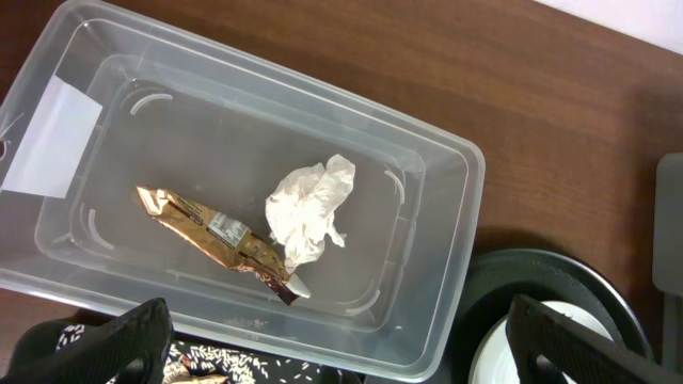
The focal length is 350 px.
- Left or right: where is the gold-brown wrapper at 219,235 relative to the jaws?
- That's left.
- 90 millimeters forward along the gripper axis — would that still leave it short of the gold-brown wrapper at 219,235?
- yes
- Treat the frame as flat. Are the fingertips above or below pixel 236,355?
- In the frame, the fingertips are above pixel 236,355.
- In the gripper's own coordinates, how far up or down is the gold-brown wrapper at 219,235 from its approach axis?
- Shift 92 millimeters down.
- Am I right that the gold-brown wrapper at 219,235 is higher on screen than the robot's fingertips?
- Yes.
